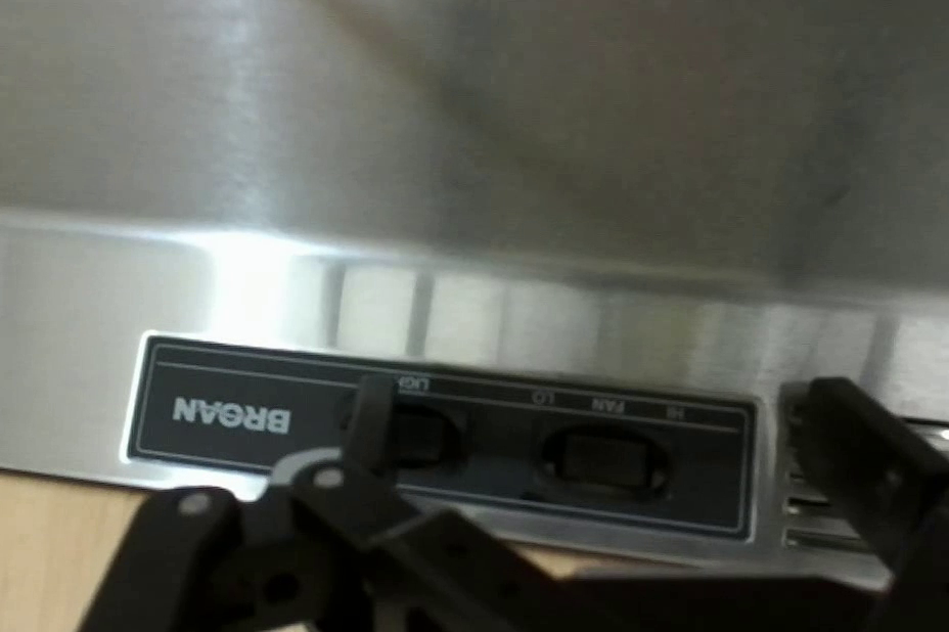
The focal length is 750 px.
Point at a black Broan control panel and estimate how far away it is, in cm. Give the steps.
Location: (692, 471)
Edges: (133, 399), (754, 473)
Apparent size = √((754 − 133)² + (473 − 399)²) = 625 px
Real size ≈ 14.5 cm
Depth = focal length × real size ÷ apparent size = 750 × 14.5 ÷ 625 = 17.4 cm
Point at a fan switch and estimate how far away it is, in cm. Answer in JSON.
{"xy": [606, 462], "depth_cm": 16.1}
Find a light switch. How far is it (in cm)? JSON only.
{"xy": [422, 437], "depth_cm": 17.0}
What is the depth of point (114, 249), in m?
0.189
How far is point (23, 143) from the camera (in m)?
0.165
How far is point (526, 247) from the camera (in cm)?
17.0
